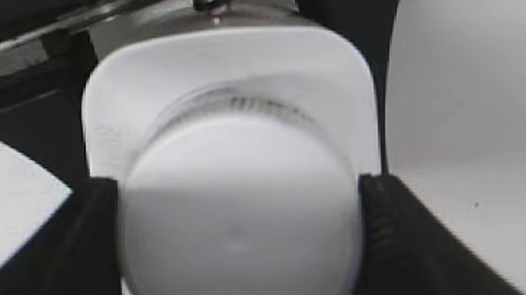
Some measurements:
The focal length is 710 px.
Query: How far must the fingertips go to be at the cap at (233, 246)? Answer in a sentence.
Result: The distance separating the cap at (233, 246) from the fingertips is 13 millimeters.
